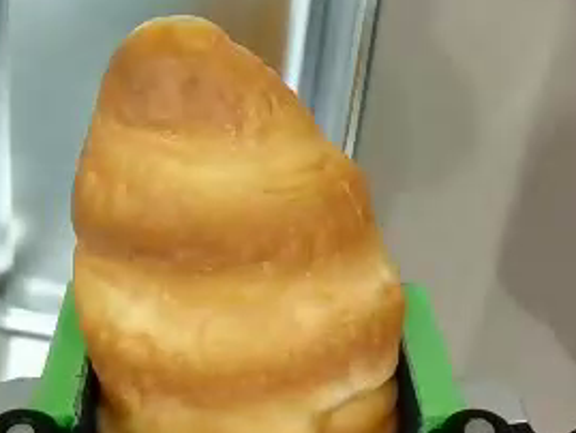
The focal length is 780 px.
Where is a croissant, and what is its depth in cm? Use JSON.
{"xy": [238, 299], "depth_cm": 10.4}
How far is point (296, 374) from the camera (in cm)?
10.3
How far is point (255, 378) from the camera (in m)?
0.10
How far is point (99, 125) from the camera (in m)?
0.12
